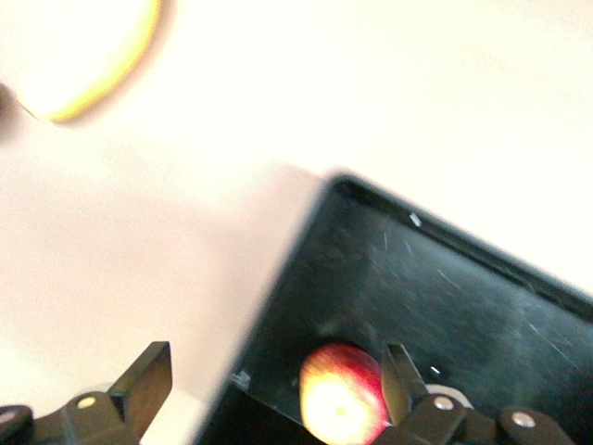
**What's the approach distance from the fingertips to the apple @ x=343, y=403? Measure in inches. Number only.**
3.6

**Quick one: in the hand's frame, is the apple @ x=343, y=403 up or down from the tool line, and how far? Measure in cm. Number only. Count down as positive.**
7.6

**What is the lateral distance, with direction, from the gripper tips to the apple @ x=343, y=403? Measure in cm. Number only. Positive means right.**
4.2

